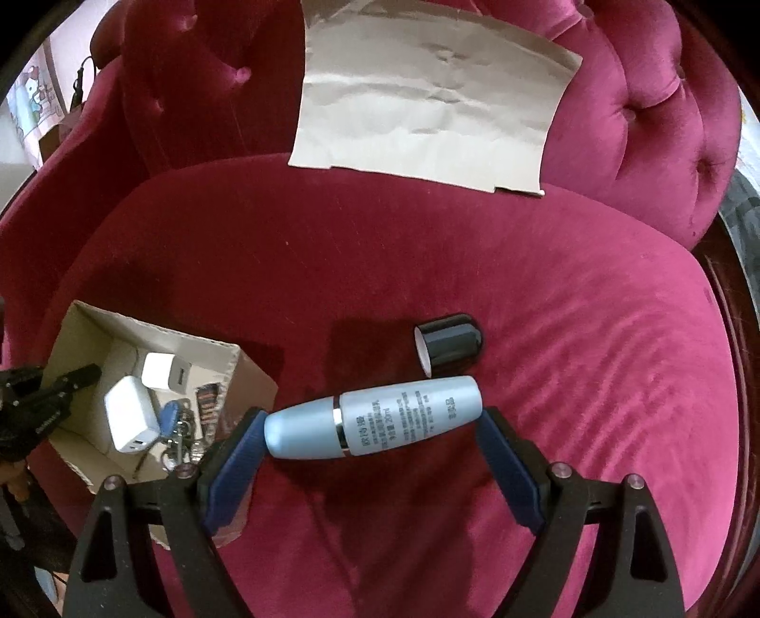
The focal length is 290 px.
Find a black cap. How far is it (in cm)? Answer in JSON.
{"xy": [450, 342], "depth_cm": 17.0}
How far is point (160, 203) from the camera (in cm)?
31.7
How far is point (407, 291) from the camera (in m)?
0.23
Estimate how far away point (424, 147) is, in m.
0.29
